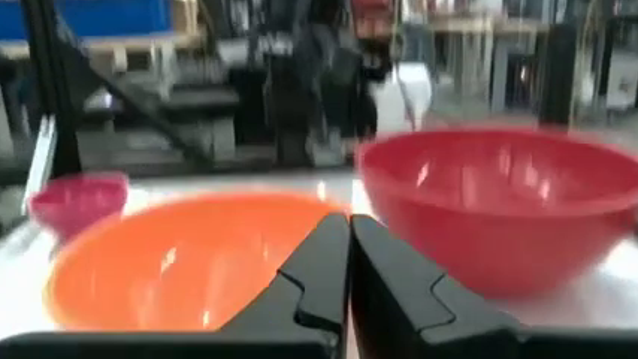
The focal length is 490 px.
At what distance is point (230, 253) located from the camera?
42.0cm

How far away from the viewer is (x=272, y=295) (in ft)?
0.224

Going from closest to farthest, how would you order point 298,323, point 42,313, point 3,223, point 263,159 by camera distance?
1. point 298,323
2. point 42,313
3. point 3,223
4. point 263,159

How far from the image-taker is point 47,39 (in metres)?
0.582

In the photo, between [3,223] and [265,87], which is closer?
[3,223]

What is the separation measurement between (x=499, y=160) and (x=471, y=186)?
4.2 centimetres

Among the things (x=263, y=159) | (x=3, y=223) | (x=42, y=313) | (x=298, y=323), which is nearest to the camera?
(x=298, y=323)

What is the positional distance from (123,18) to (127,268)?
4.386ft

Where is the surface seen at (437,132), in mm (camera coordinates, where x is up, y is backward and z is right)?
(55, -567, 136)

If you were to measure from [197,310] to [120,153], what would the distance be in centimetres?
46.2

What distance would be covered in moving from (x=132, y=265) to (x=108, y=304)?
46 mm

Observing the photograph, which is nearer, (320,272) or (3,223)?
(320,272)

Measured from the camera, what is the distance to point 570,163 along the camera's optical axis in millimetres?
499

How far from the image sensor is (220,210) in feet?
1.383

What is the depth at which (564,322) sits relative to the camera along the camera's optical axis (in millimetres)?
391

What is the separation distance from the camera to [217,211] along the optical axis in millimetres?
421

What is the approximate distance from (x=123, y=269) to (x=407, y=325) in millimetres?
332

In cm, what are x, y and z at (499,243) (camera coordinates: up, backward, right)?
(-4.7, -37.0, 13.4)

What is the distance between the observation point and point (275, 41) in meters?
0.566

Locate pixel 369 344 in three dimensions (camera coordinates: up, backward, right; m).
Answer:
(-0.028, -0.085, 0.008)

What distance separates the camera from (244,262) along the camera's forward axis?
417mm

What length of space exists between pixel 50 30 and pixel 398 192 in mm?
487

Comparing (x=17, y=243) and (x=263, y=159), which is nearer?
(x=17, y=243)
